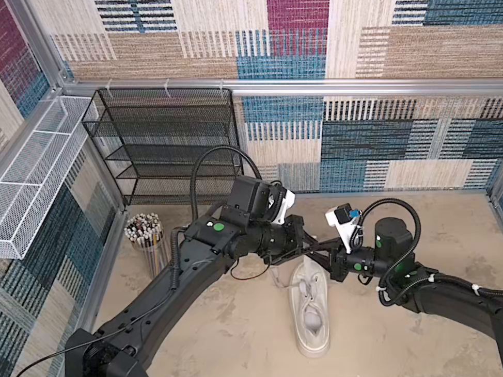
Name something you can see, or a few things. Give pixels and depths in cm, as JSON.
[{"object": "white wire mesh basket", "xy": [10, 214], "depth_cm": 73.0}, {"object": "clear tube of coloured pencils", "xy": [140, 228], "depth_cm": 90.6}, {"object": "black wire mesh shelf", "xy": [153, 142], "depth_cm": 109.9}]
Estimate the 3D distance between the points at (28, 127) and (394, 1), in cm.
81.6
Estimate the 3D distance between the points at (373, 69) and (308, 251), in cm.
50.9
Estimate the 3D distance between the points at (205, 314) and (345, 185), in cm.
58.7
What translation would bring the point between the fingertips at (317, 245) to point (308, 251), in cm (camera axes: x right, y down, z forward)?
-2.0, 1.0, -4.2
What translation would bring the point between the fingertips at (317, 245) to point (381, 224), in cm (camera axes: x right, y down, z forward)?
11.6, -4.0, -5.4
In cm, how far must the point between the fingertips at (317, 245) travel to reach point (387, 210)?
15.2
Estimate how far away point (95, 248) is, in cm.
111.9
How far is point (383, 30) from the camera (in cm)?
87.6
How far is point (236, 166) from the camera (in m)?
1.12
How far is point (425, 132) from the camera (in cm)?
110.9
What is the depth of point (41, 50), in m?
0.86
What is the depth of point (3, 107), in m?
0.78
